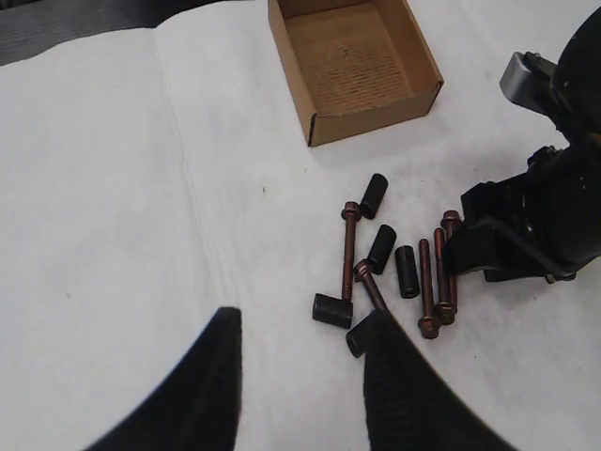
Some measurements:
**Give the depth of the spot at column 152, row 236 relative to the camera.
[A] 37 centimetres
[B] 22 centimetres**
A

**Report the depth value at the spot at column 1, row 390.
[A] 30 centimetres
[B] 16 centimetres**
A

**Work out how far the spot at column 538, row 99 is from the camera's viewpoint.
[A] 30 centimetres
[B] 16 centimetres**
A

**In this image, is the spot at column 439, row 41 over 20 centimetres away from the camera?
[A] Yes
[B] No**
A

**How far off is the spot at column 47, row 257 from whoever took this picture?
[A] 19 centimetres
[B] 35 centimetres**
B

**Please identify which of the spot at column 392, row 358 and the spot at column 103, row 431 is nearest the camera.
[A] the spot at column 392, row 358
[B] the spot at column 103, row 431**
A

